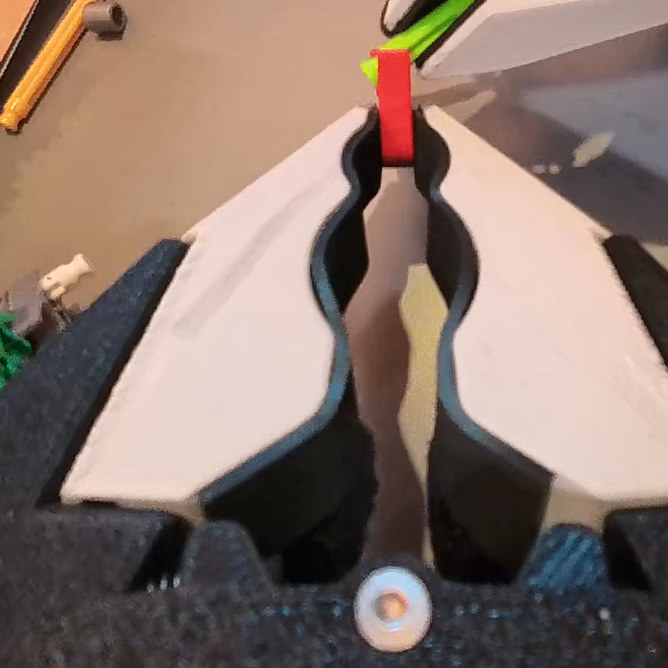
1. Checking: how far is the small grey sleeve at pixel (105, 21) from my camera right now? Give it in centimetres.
Roughly 19.5 cm
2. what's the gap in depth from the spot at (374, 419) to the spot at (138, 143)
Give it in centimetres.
Roughly 3.0 cm
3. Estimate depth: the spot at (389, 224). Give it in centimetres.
Roughly 17.0 cm
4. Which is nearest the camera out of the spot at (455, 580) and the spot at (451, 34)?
The spot at (451, 34)
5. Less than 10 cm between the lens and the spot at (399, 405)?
No
